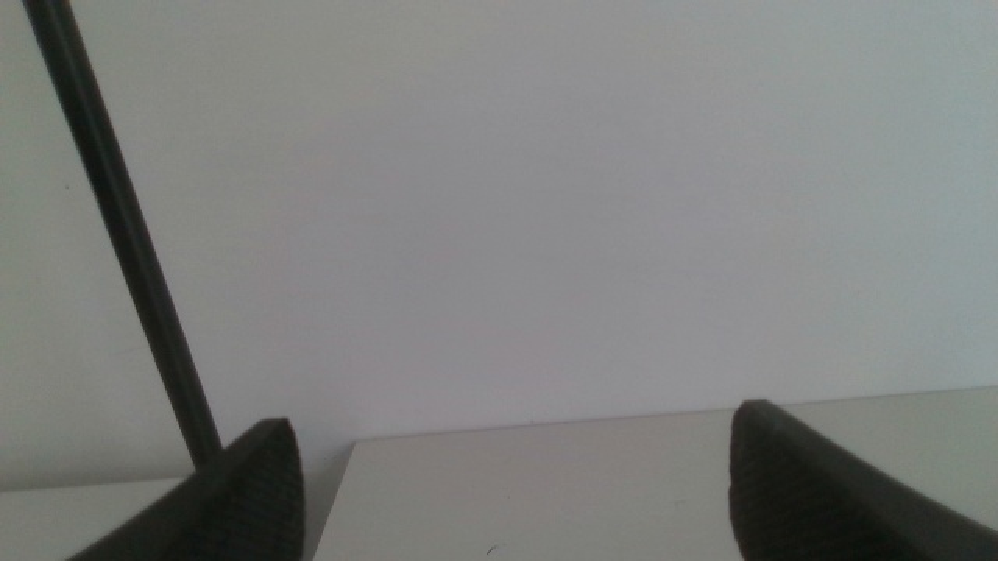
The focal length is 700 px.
| the thin dark pole @ (134, 248) L/R of the fingertips | Left |
| the thin dark pole @ (134, 248) forward distance from tips along the approach axis | 28.4 cm |
